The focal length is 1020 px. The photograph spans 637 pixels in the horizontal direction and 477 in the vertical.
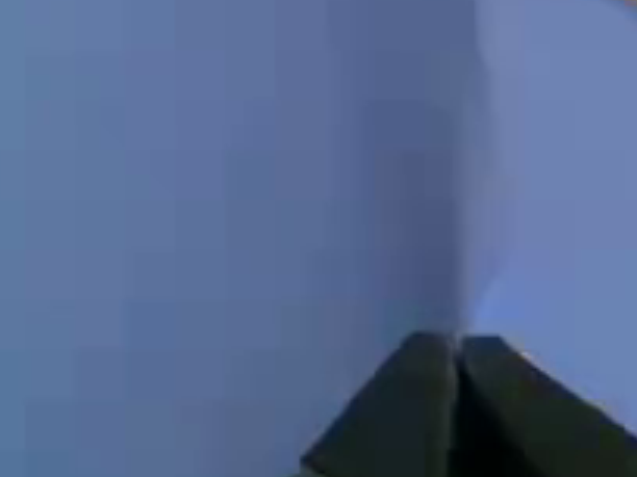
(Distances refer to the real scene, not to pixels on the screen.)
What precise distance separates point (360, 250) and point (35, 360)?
0.092m

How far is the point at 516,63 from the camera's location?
1.064ft

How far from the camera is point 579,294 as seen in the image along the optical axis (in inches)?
12.14

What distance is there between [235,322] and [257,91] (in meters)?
0.067

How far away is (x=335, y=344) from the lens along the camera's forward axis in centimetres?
27.8

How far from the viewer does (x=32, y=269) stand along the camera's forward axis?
261 mm

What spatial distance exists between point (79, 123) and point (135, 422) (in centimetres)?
8.1

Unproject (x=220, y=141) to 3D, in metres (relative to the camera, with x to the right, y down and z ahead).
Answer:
(-0.027, -0.027, 0.283)

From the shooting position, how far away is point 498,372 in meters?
0.093

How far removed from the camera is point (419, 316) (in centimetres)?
28.8

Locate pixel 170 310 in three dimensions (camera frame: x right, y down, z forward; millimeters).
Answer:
(-38, 19, 268)

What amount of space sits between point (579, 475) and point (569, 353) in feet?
0.782

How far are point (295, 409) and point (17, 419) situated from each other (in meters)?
0.070

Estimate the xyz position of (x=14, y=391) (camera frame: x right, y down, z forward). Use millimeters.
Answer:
(-74, 37, 252)

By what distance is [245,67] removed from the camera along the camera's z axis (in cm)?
29.1

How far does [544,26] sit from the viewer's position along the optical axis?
1.087ft

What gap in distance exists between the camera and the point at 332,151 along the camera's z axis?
0.293 m

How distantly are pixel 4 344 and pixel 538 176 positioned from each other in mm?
165

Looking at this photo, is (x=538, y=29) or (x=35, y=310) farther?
(x=538, y=29)
